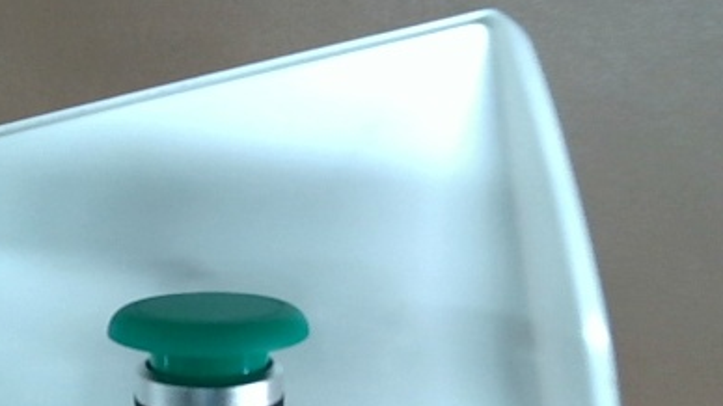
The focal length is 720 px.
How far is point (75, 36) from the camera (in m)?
0.286
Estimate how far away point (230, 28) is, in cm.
27.7
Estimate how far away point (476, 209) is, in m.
0.258
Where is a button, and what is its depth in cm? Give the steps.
Location: (209, 328)
Edge pixels: (110, 338), (306, 338)
Span in pixels = 306 - 110 = 196 px
Real span ~ 3.8 cm
Depth = focal length * real span / span in pixels = 720 * 3.8 / 196 = 14.0 cm
